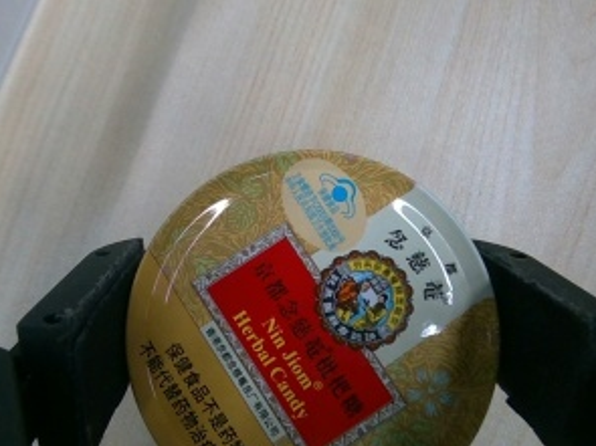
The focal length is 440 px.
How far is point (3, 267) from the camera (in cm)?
12.3
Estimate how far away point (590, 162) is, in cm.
12.8
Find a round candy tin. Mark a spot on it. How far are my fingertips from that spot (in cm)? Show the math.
Where the fingertips would meet: pixel (302, 267), depth ≈ 11.4 cm
Round candy tin: pixel (314, 342), depth ≈ 7.8 cm
Forward = object depth − fingertip depth = 7.8 − 11.4 = -3.6 cm
Right of the fingertips ≈ -0.1 cm
Down from the fingertips ≈ 1.1 cm
Total distance = √(forward² + right² + down²) = √((-3.6)² + (-0.1)² + 1.1²) = 3.8 cm
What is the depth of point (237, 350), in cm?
7.8
